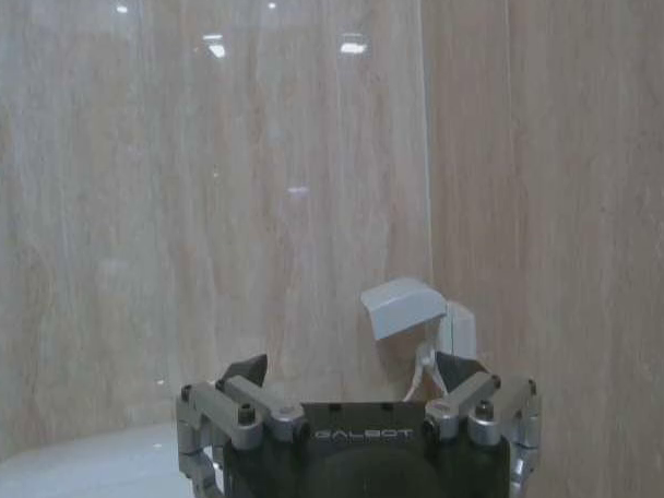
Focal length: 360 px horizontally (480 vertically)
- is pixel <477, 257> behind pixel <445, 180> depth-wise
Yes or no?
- No
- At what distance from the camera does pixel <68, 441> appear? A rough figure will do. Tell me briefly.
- Approximately 22 inches.
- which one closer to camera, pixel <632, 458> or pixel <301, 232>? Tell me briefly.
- Pixel <632, 458>, by the look of it.
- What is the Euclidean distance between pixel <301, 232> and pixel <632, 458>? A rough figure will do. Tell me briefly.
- Somewhere around 18 inches.
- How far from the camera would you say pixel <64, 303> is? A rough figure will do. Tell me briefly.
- It's about 22 inches away.
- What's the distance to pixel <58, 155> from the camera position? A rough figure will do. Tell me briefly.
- The depth is 21 inches.
